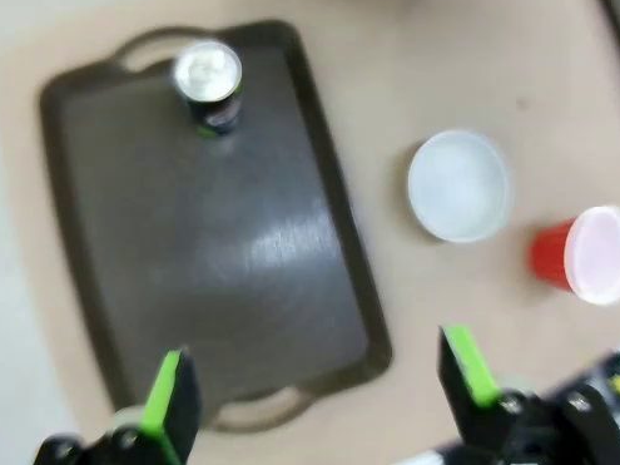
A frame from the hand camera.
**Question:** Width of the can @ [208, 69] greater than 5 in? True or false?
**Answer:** false

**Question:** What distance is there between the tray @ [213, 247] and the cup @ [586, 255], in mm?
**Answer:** My estimate is 360 mm.

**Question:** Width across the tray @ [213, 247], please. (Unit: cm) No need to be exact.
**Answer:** Something like 29 cm.

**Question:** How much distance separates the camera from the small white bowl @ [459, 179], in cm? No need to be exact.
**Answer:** 46 cm, roughly.

